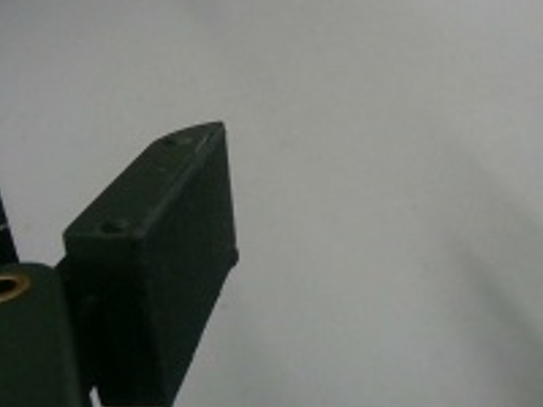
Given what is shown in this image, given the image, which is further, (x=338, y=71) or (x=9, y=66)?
(x=9, y=66)

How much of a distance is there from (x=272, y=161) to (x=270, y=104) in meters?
0.03

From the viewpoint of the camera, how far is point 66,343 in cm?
6.7

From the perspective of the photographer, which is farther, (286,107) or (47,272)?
(286,107)

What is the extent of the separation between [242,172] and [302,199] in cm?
2.9

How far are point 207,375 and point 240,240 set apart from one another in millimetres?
44

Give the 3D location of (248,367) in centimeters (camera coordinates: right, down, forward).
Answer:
(-0.6, 4.7, 17.7)

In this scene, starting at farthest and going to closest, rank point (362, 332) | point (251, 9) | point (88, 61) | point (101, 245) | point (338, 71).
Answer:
1. point (88, 61)
2. point (251, 9)
3. point (338, 71)
4. point (362, 332)
5. point (101, 245)

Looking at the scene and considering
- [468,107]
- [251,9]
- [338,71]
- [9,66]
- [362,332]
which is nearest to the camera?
[362,332]

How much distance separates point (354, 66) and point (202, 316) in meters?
0.15

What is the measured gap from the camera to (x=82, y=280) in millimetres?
78

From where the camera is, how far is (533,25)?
0.647 ft

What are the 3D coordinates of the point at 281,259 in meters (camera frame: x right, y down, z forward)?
(0.004, 0.018, 0.191)

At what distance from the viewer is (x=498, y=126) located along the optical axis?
0.18 meters

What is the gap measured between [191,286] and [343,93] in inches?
5.62

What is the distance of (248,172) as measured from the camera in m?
0.22

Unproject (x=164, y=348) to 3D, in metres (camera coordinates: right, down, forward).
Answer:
(-0.013, 0.019, 0.080)

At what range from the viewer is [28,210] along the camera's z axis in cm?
25.3

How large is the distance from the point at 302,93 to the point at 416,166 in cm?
6.0

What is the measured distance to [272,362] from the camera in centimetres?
17.4

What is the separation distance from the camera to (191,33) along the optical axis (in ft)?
0.90

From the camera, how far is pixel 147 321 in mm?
78

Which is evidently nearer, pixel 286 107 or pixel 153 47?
pixel 286 107
